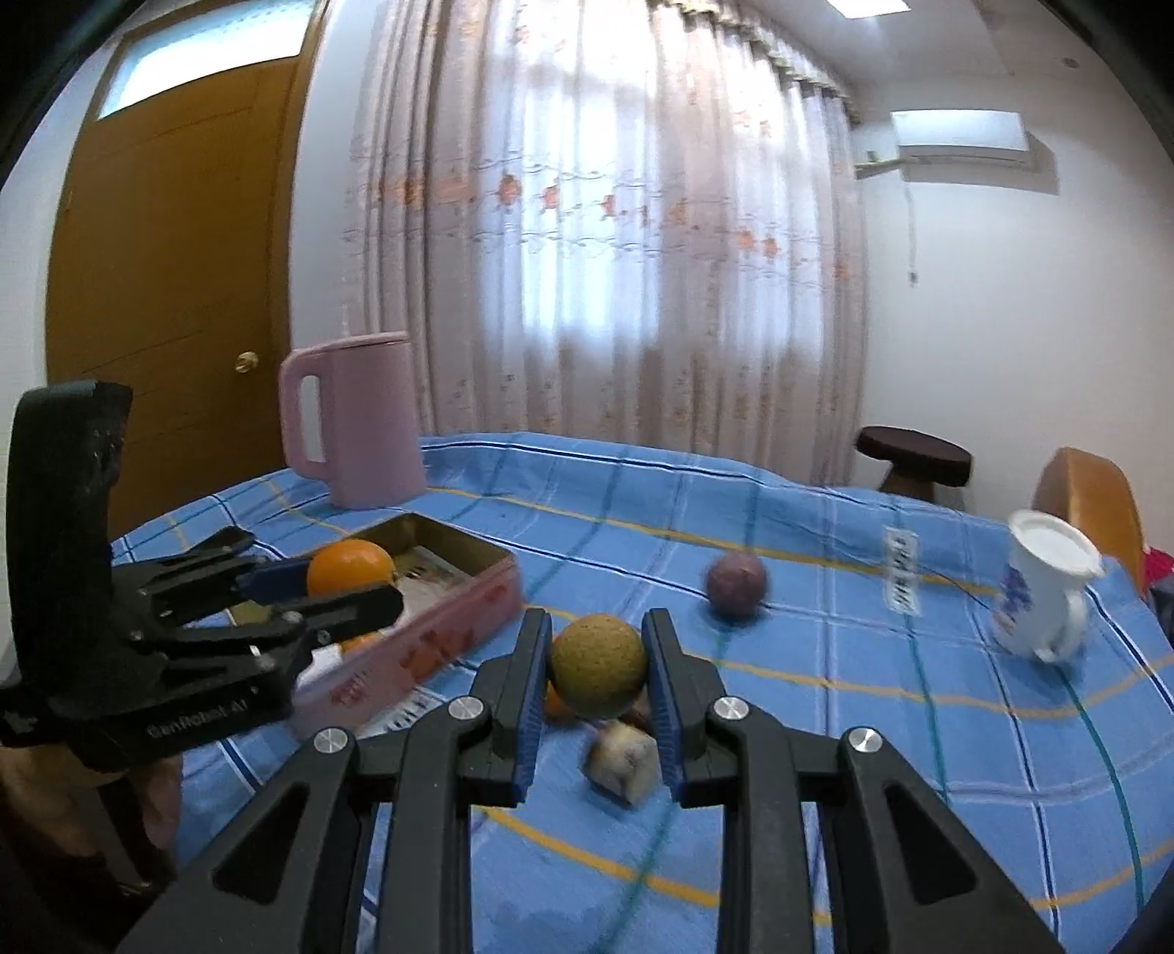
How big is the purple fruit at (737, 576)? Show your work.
Physical size ≈ 4.9 cm
Edge pixels: (729, 618), (742, 552)
Size in the image = √((742 − 729)² + (618 − 552)²) = 67 px
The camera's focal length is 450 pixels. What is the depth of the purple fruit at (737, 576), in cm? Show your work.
Depth = focal length × physical size ÷ size in the image = 450 × 4.9 ÷ 67 = 32.9 cm
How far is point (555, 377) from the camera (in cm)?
131.4
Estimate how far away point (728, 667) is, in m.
0.27
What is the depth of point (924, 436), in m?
1.78
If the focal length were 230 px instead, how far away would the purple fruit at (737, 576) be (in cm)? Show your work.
Depth = focal length × physical size ÷ size in the image = 230 × 4.9 ÷ 67 = 16.8 cm
